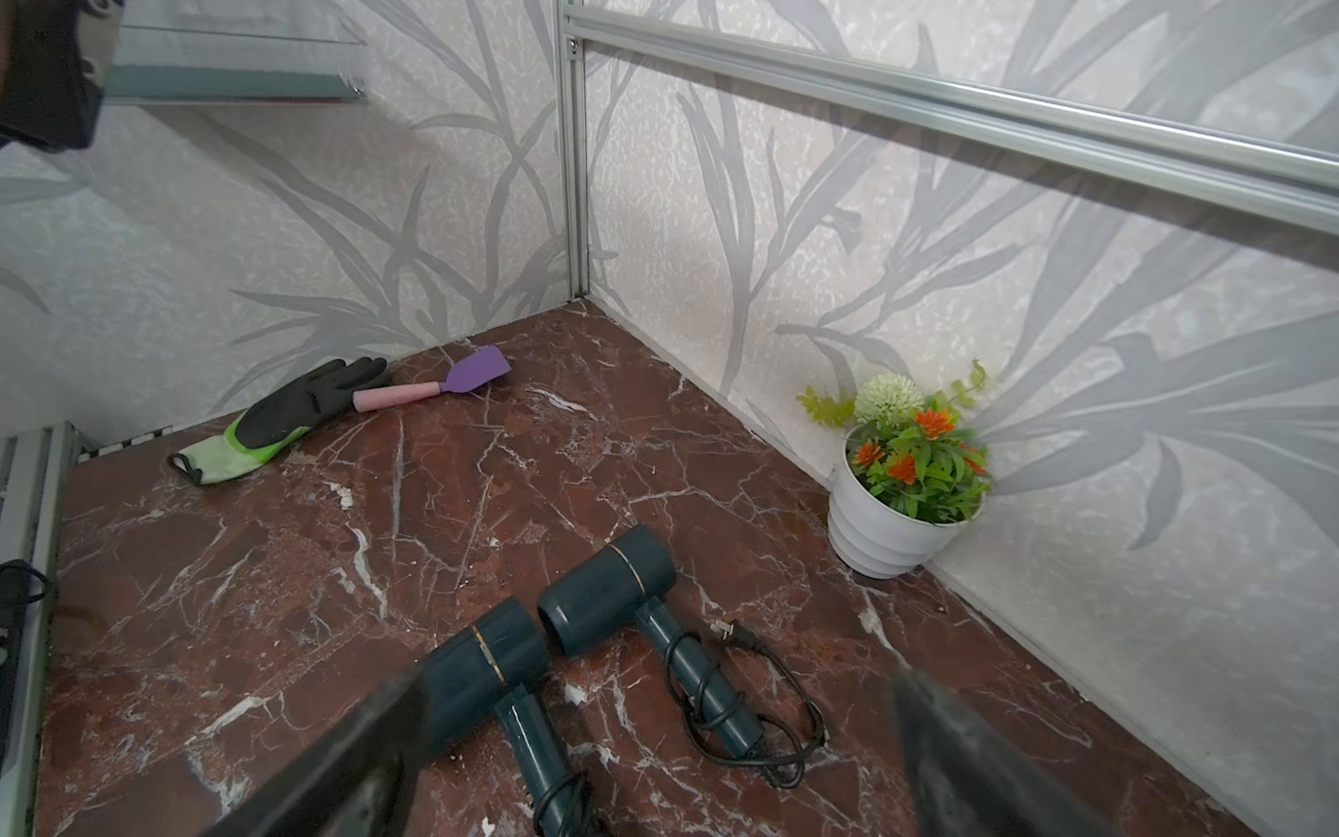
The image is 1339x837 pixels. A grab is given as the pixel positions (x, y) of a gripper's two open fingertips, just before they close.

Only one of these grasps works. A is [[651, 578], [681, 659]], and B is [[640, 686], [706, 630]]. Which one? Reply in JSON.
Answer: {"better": "B", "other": "too_narrow"}

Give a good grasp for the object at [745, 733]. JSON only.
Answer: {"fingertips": [[656, 698], [702, 635]]}

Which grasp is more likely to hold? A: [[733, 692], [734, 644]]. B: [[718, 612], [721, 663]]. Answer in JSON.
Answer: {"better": "B", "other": "finger_hits_object"}

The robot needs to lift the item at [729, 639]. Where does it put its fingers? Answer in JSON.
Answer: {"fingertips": [[739, 668], [741, 615]]}

